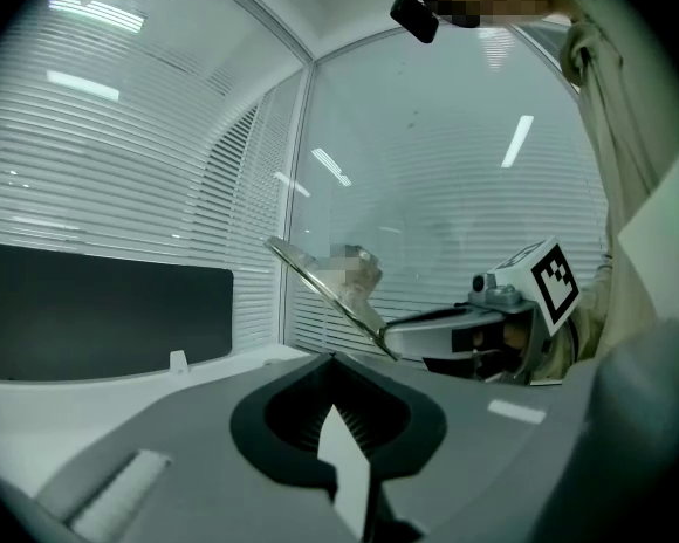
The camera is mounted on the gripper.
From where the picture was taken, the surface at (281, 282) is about 63 cm away.
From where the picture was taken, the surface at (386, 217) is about 51 cm away.
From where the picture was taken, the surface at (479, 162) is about 39 cm away.
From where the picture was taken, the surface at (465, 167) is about 41 cm away.
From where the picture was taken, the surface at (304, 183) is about 66 cm away.
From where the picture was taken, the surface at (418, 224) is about 47 cm away.
